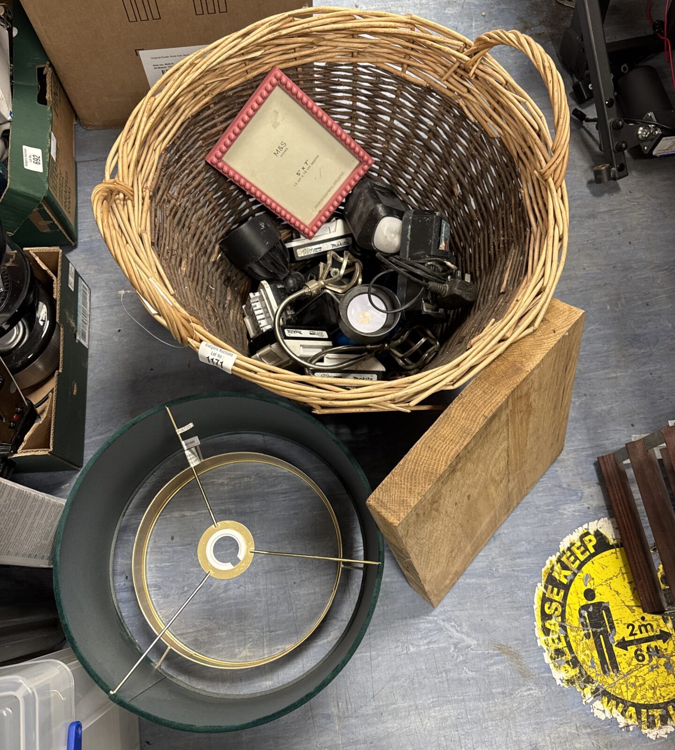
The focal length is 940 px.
Prompt: Before I go further, how long is the basket handle at (550, 82)? Report lengths in cm.
Response: 21 cm

Prompt: Give me a length estimate for the wooden chopping block. Report lengths in cm.
Response: 42 cm

Prompt: Estimate the distance from the camera to the cardboard box at (68, 377). Report lengths in cm.
Response: 146 cm

